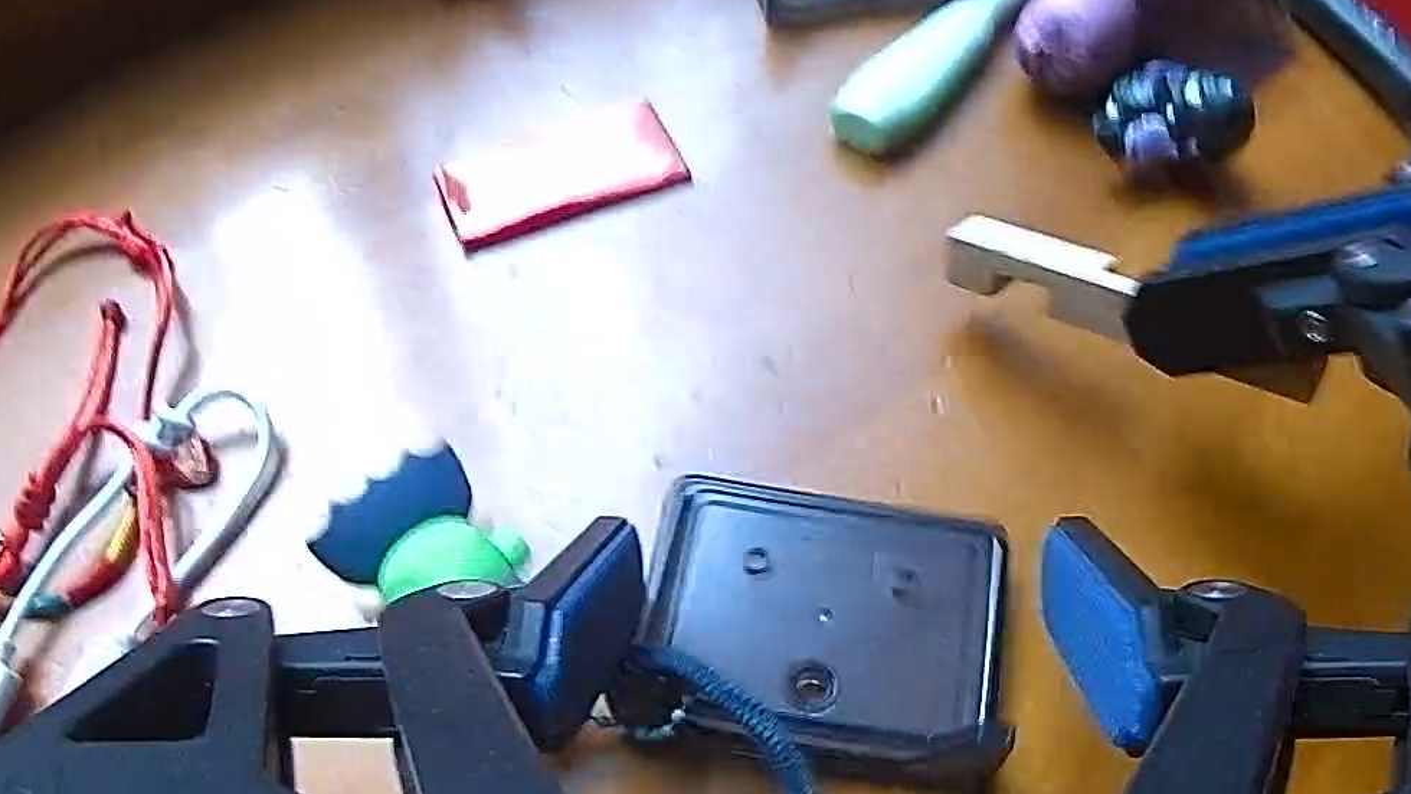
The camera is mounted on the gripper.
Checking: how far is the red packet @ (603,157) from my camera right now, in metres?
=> Depth: 0.248 metres.
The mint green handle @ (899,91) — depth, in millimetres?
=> About 256 millimetres.
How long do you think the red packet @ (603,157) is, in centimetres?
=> around 5.6 centimetres
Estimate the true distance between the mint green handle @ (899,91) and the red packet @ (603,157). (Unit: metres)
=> ~0.072 metres
